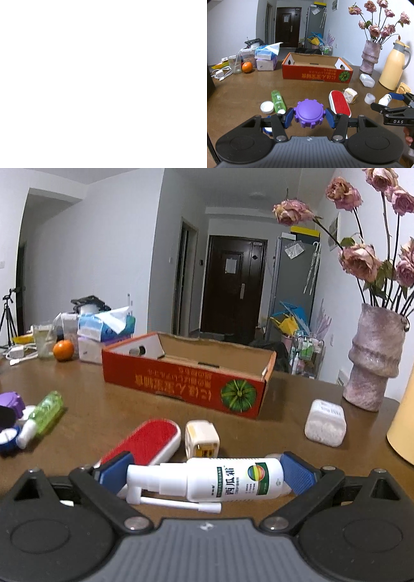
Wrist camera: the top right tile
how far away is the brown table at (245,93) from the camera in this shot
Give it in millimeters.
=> 312
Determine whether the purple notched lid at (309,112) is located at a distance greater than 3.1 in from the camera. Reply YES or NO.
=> YES.
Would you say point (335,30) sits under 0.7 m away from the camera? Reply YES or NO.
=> NO.
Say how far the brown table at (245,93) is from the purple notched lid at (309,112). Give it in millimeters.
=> 298
